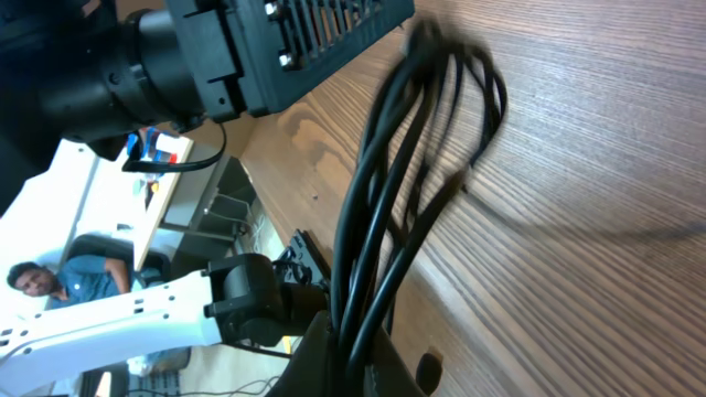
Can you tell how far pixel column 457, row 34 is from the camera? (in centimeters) About 42.3 cm from the camera.
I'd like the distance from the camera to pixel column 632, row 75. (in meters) About 0.272 m from the camera.
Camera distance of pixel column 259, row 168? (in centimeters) Estimated at 77.2 cm.
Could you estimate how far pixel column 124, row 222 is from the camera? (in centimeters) Roughly 245.8 cm from the viewpoint.
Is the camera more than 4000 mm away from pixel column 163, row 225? no
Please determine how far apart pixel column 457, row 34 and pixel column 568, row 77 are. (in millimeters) My estimate is 157 mm.
